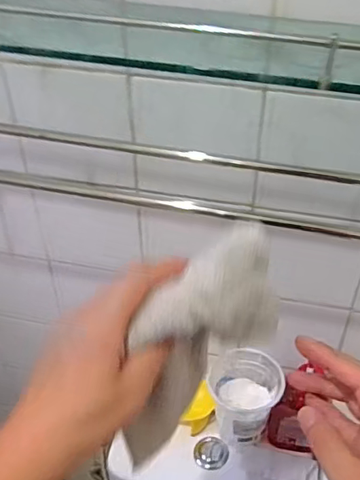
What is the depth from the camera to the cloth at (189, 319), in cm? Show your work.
Edges: (257, 224), (135, 468)
True span across the line of sight ≈ 18.0 cm
Span in the image = √((257 − 135)² + (468 − 224)²) = 273 px
Focal length ≈ 530 px
Depth = focal length × true span / span in the image = 530 × 18.0 / 273 = 34.9 cm
